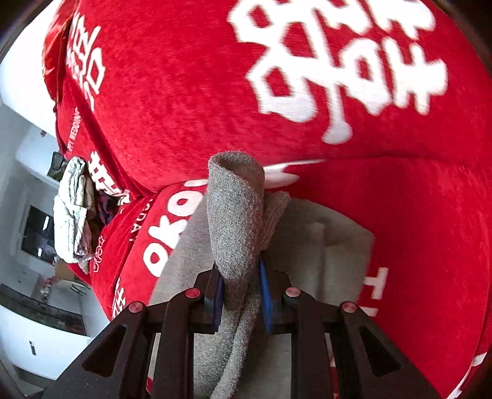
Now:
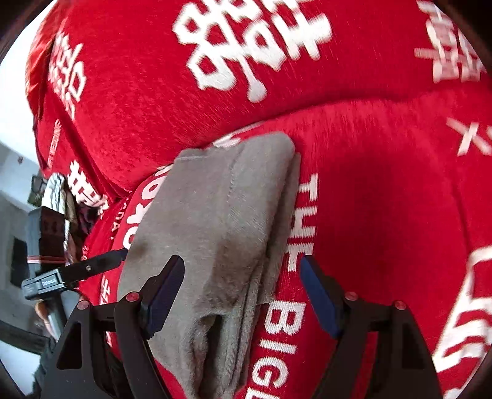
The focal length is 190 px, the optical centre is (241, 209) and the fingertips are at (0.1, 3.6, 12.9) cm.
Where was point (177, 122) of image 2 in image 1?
[223, 145]
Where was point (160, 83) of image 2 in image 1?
[203, 91]
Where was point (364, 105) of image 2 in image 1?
[445, 174]
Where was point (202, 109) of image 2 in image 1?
[259, 138]
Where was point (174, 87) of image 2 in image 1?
[223, 101]
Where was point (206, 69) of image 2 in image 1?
[276, 88]
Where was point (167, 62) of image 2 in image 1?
[216, 64]
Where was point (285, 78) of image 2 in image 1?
[380, 126]
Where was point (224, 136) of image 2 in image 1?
[276, 164]
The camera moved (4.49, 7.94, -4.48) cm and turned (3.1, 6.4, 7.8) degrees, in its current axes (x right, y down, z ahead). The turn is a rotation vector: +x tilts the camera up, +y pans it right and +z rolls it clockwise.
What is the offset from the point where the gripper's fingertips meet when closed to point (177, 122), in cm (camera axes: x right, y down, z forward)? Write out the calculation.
In image 1: (223, 145)
Lens distortion: too large to triangulate
Depth by eye ≈ 27.6 cm
Right of the camera ≈ -10.5 cm
Down from the camera ≈ -14.4 cm
From the fingertips = (right, down, depth) - fingertips = (-10.5, -14.4, 27.6) - (0.1, 3.6, 12.9) = (-10.6, -18.0, 14.7) cm
Between the fingers? no
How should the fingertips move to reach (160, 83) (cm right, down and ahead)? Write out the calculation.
In image 1: (203, 91)
Lens distortion: too large to triangulate
Depth by eye ≈ 21.5 cm
Right of the camera ≈ -12.0 cm
Down from the camera ≈ -18.8 cm
From the fingertips = (right, down, depth) - fingertips = (-12.0, -18.8, 21.5) - (0.1, 3.6, 12.9) = (-12.1, -22.4, 8.6) cm
Between the fingers? no
